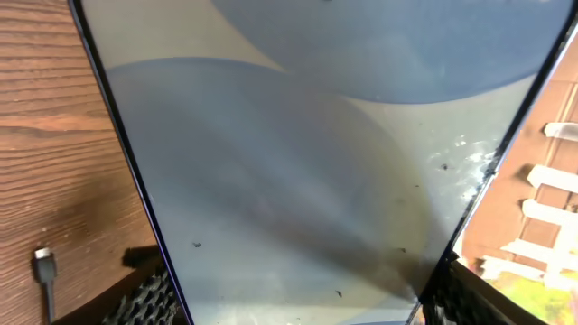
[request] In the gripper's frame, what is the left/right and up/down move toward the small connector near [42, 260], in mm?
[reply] Move the gripper 186 millimetres left and 90 millimetres down.
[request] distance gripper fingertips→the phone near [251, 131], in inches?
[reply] approx 2.1 inches
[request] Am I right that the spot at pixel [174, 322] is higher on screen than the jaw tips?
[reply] No.
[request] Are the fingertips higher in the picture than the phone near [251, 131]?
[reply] No.
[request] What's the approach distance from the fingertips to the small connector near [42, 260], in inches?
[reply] Roughly 3.7 inches ahead of the tips.
